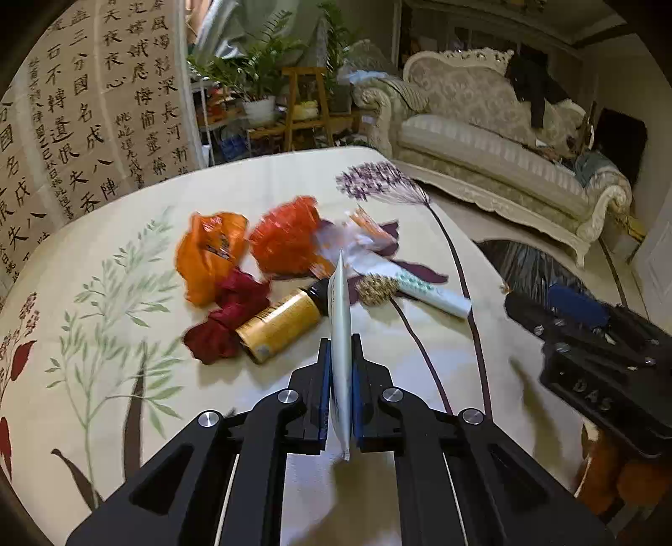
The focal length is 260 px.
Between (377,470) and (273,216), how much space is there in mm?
176

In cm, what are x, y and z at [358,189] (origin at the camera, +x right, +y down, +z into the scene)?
(2.2, -11.0, 29.3)

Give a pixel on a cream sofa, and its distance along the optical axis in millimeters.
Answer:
(483,139), 1131 millimeters

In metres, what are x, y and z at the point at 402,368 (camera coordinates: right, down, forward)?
(0.039, 0.053, 0.150)

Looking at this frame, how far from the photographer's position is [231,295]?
15.9cm

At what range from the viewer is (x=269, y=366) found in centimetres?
14.8

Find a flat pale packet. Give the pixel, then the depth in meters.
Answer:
(341,303), 0.117 meters

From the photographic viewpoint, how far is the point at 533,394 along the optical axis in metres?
0.129

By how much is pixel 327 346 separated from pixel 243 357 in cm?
7.2

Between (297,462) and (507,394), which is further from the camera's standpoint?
(507,394)

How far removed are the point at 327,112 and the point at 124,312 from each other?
1.219m

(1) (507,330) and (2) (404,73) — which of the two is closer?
(1) (507,330)

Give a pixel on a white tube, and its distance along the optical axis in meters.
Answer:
[437,294], 0.171 meters

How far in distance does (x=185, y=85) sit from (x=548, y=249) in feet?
6.815

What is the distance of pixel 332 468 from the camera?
0.358ft

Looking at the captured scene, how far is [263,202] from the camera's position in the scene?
0.905 feet

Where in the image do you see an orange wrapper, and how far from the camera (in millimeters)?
(210,256), 169 millimeters

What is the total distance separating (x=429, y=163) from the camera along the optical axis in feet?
4.495

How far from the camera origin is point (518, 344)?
15.6 centimetres

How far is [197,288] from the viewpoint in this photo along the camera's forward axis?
16.1 centimetres

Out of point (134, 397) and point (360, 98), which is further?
point (360, 98)

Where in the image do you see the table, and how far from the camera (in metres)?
[126,294], 0.181 metres

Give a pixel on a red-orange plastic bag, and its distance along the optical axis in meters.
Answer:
[290,240], 0.178 meters
